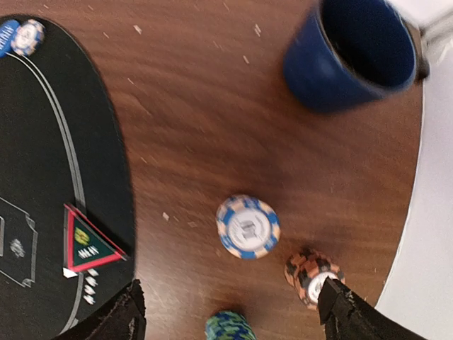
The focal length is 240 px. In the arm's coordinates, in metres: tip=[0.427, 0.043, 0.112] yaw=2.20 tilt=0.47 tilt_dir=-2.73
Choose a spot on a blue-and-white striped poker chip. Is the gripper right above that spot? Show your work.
Blue-and-white striped poker chip: pixel (248, 222)
Spot straight below the gripper: (219, 239)
Error right in the picture: about 0.017 m
Error up in the picture: about 0.021 m
Picture right, in the arm's axes = (cos(yaw), sin(yaw)) = (cos(2.20), sin(2.20)) = (-0.589, 0.808)
Picture up, in the arm's axes = (-sin(yaw), cos(yaw)) = (-0.808, -0.589)
Move = error right * picture right + error up * picture up = 0.017 * (-0.589, 0.808) + 0.021 * (-0.808, -0.589) = (-0.027, 0.001) m
Goal = tip + move = (0.427, 0.043) + (-0.027, 0.001) = (0.400, 0.044) m
Distance to move = sqrt((-0.027)^2 + 0.001^2) = 0.027 m
Lined up (within 0.02 m)? 0.027 >= 0.02, so no
